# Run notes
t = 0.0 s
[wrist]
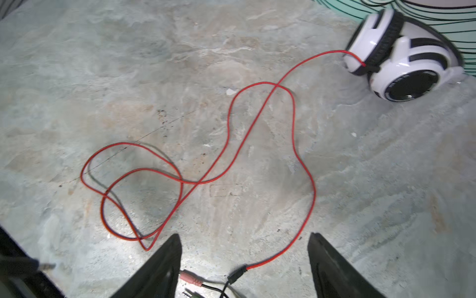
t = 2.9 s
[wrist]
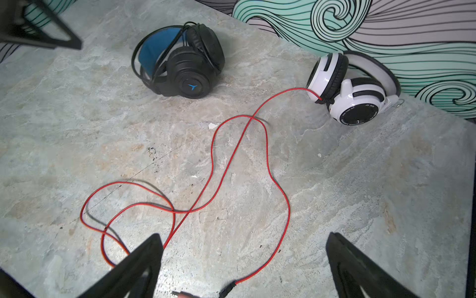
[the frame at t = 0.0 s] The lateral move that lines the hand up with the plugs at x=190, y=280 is 7.7 cm to the left.
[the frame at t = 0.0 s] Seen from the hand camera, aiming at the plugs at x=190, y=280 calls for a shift down.
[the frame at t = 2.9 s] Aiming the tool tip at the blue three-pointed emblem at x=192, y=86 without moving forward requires 10.6 cm to the left and 3.5 cm up.
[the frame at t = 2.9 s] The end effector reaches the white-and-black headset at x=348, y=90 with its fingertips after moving 19.7 cm to the right, 3.4 cm up and 26.1 cm forward.
